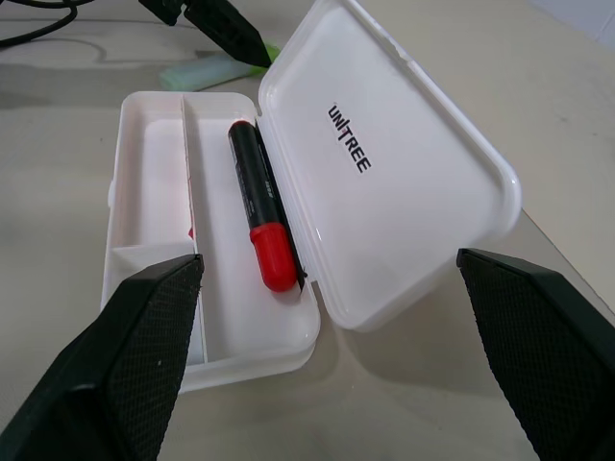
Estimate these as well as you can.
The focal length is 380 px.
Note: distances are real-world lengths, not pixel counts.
**Question:** How far apart, point to point, are the spot at pixel (424, 126) and the spot at pixel (342, 191)?
**Answer:** 1.9 inches.

**Question:** From this vantage point, how far off is the spot at pixel (521, 333)?
**Answer:** 2.9 inches.

**Question:** How much distance separates the camera from the spot at pixel (145, 350)?
**Answer:** 2.6 inches.

**Question:** i need the depth for the spot at pixel (146, 78)
**Answer:** 11.8 inches.

**Question:** Which is further into the scene, the spot at pixel (245, 324) or the spot at pixel (530, 354)?
**Answer:** The spot at pixel (245, 324).

**Question:** How far would I have to move to get from the spot at pixel (146, 78) to the spot at pixel (145, 350) in a straight line?
**Answer:** 11.4 inches.

